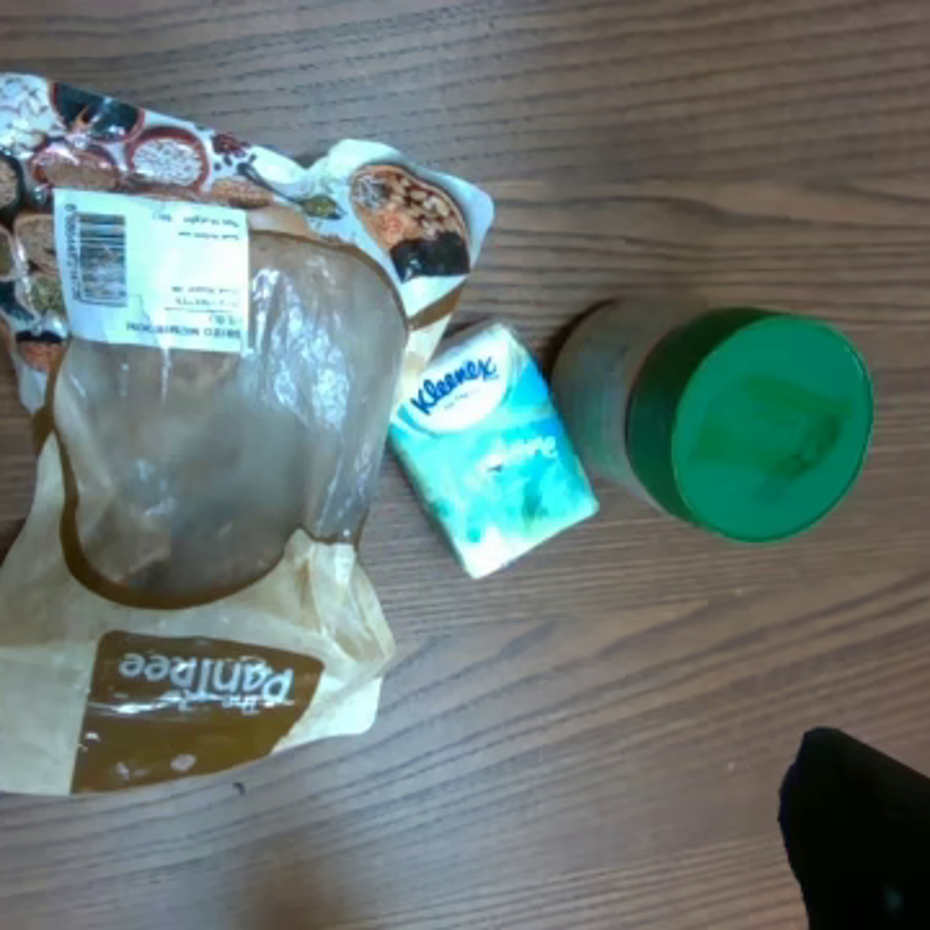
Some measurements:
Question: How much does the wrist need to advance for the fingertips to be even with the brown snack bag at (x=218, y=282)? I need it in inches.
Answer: 5.9 inches

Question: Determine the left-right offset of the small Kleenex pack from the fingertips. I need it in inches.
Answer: right 1.2 inches

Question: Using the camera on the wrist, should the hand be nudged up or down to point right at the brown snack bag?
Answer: up

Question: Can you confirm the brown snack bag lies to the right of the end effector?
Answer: no

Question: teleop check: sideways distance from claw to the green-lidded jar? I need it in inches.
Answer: right 3.7 inches

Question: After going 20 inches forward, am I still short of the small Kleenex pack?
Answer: no

